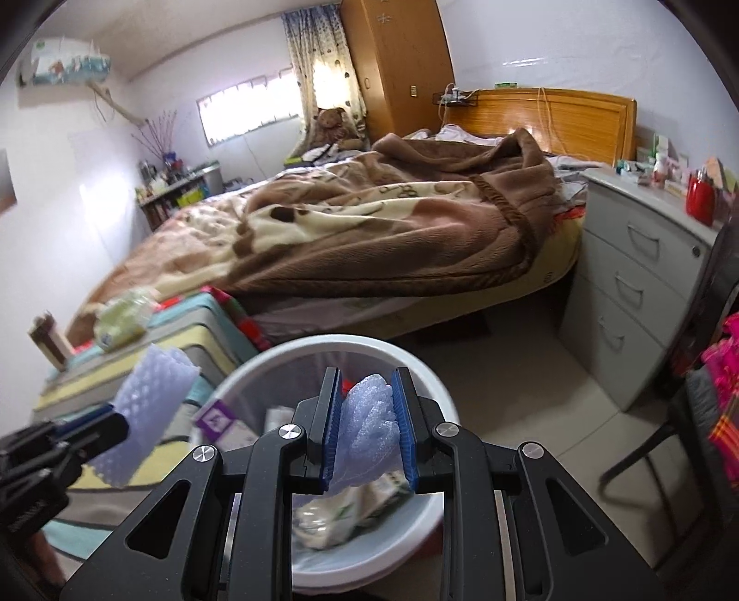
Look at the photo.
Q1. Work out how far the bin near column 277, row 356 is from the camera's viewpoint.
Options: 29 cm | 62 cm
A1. 29 cm

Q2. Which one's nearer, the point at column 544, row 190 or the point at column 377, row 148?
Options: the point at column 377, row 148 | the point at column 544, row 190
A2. the point at column 544, row 190

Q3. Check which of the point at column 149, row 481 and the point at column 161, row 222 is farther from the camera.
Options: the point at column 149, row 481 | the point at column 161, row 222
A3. the point at column 161, row 222

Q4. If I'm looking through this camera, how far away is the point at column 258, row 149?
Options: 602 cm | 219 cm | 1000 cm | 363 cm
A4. 219 cm

